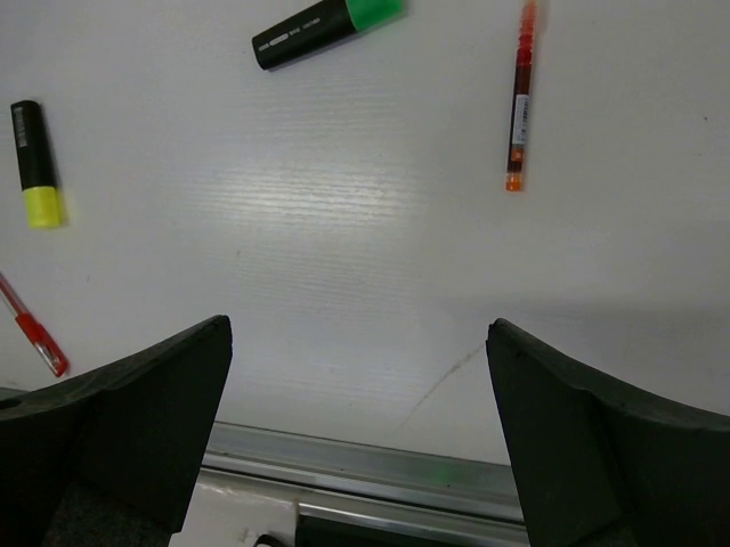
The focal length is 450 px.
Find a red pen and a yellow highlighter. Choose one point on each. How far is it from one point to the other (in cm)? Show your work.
Red pen: pixel (39, 336), depth ≈ 39.2 cm
Yellow highlighter: pixel (39, 185), depth ≈ 36.5 cm
Difference across the image ≈ 13.1 cm
Depth difference = 39.2 - 36.5 = 2.7 cm
Total distance = sqrt(difference across the image^2 + depth difference^2) = sqrt(13.1^2 + 2.7^2) = 13.4 cm
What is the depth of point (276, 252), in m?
0.331
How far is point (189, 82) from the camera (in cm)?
33.5
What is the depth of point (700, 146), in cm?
25.6
